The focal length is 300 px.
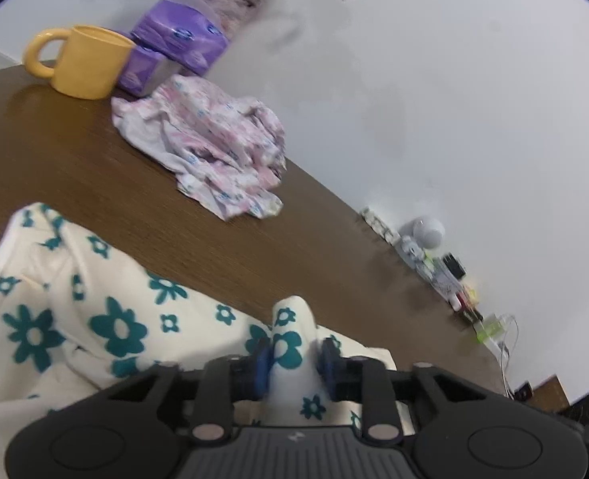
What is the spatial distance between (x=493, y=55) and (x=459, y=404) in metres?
0.792

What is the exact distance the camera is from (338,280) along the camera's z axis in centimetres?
36.1

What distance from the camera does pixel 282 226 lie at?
1.181 feet

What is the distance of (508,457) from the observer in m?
0.037

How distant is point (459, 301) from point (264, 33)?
0.847 metres

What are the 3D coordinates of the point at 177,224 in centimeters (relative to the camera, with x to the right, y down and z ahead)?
(-9.6, -1.4, 23.2)

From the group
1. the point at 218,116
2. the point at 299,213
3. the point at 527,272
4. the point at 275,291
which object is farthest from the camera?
the point at 527,272

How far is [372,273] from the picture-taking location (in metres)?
0.466

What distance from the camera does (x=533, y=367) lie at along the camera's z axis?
111.9cm

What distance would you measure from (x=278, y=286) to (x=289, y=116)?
460 millimetres

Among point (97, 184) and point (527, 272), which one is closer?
point (97, 184)

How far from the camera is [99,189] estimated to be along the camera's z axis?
19.4 centimetres

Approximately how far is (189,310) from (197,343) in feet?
0.070

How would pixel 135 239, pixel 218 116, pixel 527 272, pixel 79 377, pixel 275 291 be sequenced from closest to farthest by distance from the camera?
1. pixel 79 377
2. pixel 135 239
3. pixel 275 291
4. pixel 218 116
5. pixel 527 272

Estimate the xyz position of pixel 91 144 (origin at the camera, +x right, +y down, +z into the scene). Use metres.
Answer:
(-0.189, -0.095, 0.222)

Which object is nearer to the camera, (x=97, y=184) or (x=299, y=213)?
(x=97, y=184)

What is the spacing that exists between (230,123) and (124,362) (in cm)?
32.1

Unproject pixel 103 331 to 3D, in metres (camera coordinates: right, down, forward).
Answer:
(-0.086, 0.038, 0.108)

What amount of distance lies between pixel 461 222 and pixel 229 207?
0.685m

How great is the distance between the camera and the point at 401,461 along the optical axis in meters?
0.044

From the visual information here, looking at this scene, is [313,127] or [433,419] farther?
[313,127]

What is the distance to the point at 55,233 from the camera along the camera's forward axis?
11.9 cm

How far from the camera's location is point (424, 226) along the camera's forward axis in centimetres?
67.8
